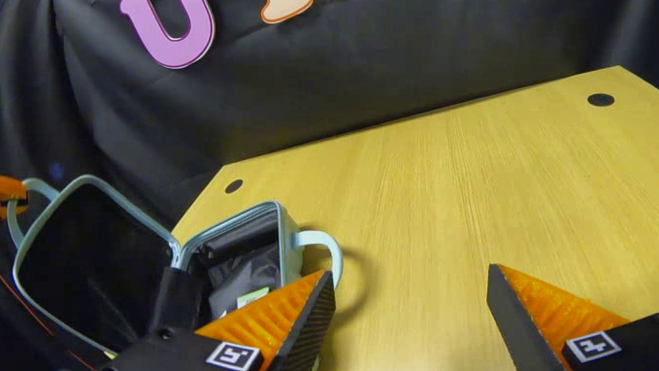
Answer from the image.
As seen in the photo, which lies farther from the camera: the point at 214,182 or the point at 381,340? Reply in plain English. The point at 214,182 is the more distant one.
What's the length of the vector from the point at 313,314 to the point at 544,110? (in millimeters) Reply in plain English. About 578 millimetres, straight-line.
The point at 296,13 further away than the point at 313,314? yes
